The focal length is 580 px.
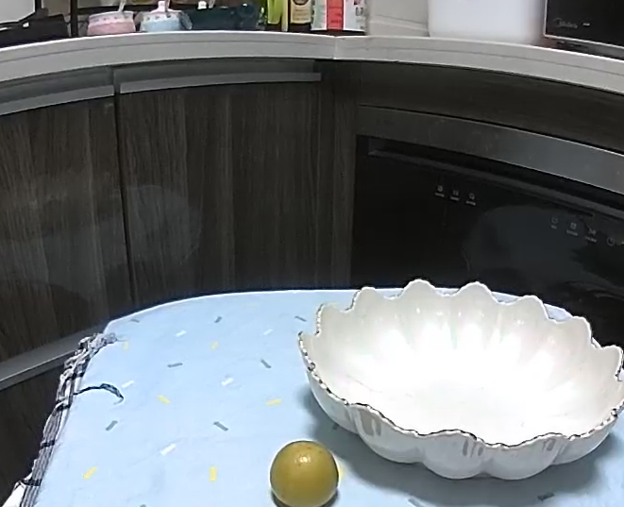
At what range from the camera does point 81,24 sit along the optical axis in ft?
3.129

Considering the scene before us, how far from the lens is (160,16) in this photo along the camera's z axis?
99.7cm

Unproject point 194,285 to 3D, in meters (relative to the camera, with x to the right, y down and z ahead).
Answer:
(-0.177, 0.046, 0.874)

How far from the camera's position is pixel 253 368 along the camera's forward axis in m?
0.567

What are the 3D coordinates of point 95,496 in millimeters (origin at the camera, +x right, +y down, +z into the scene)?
(-161, 170, 376)

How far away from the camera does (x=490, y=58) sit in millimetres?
732

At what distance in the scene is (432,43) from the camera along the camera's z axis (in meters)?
0.792

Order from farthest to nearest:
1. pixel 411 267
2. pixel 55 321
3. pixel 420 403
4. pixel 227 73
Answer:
pixel 411 267, pixel 227 73, pixel 55 321, pixel 420 403

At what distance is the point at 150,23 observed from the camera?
0.999 m

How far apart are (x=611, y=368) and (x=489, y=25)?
2.472 ft

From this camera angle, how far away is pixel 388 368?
55.3cm

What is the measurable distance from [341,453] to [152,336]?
0.936 feet

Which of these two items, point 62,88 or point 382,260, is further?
point 382,260

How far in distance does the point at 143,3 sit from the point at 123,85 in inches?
16.97

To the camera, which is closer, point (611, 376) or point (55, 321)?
point (611, 376)

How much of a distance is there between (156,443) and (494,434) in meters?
0.283

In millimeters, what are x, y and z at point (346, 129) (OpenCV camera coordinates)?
(59, -215, 984)

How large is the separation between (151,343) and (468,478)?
375 millimetres

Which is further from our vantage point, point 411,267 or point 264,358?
point 411,267

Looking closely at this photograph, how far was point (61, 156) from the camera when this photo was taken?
0.679m

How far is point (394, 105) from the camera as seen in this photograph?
2.962 feet

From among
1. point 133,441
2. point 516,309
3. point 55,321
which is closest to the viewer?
point 133,441

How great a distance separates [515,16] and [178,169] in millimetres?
647
